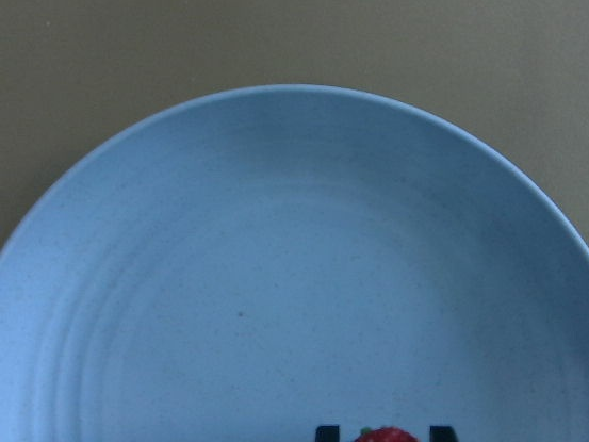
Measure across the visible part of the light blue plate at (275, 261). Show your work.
Physical size ≈ 12.0 cm
Edge pixels: (325, 86), (325, 422)
Size in the image = 422 - 86 = 336 px
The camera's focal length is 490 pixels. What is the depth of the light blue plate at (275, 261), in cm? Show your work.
Depth = focal length × physical size / size in the image = 490 × 12.0 / 336 = 17.5 cm
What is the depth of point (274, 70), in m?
0.200
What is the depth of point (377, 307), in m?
0.182
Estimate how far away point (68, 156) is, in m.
0.201
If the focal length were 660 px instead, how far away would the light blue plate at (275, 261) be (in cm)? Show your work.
Depth = focal length × physical size / size in the image = 660 × 12.0 / 336 = 23.6 cm
